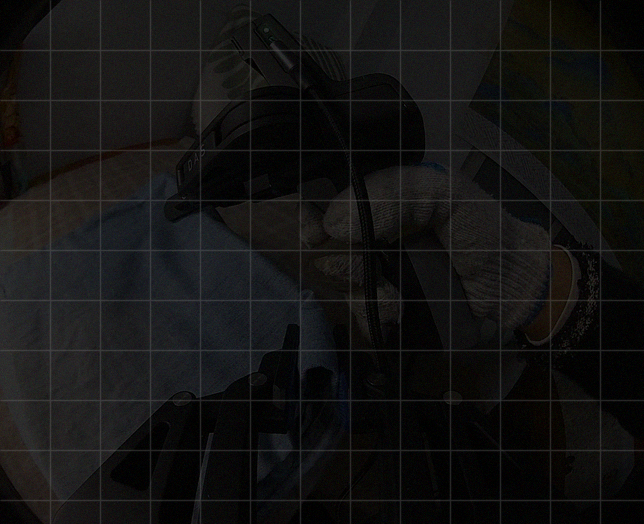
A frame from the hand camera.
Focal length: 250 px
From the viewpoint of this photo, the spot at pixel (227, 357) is 0.14 m away.
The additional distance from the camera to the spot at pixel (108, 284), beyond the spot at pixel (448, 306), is 0.03 m.
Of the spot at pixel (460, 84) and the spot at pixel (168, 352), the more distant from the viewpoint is the spot at pixel (460, 84).
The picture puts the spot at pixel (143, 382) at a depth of 0.12 m.
